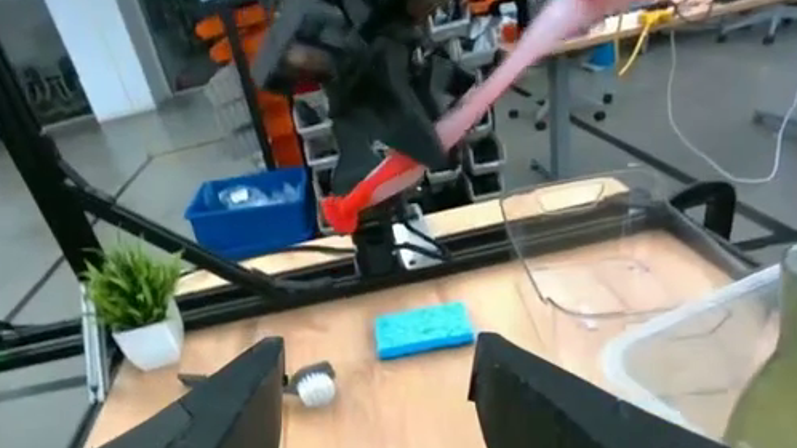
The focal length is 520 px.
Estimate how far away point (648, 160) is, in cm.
266.1
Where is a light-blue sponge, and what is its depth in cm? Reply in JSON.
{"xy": [426, 328], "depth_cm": 57.5}
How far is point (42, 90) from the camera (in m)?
5.619
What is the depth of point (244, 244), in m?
2.364
